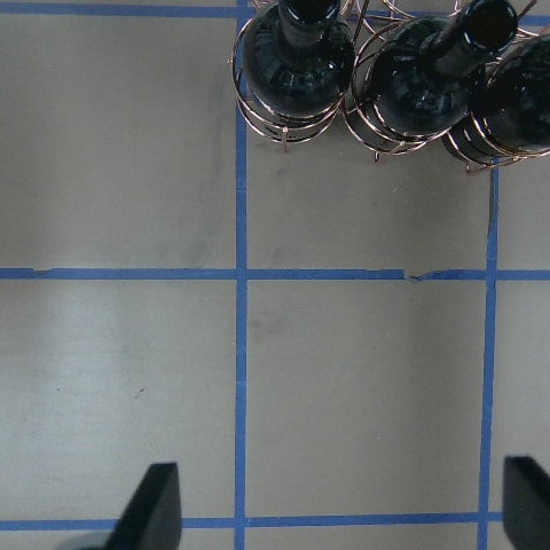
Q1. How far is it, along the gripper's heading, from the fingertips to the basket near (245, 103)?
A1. 276 mm

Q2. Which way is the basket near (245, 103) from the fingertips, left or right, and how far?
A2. 54 mm to the left

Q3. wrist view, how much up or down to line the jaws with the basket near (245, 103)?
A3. 169 mm up

